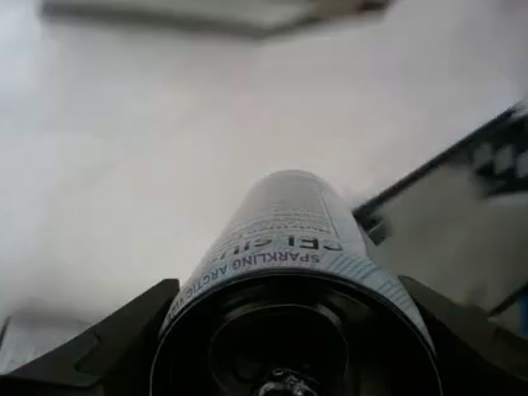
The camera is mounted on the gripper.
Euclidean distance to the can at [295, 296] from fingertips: 4.1 centimetres
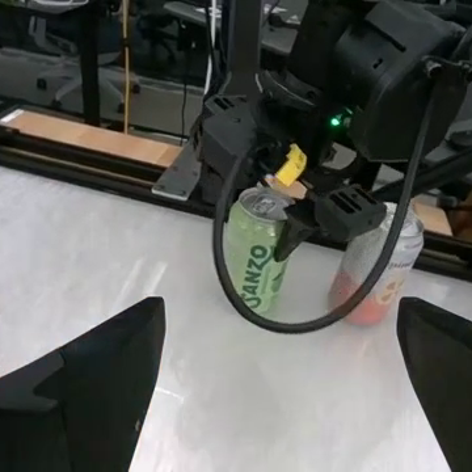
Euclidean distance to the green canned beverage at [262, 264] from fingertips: 30.7 centimetres
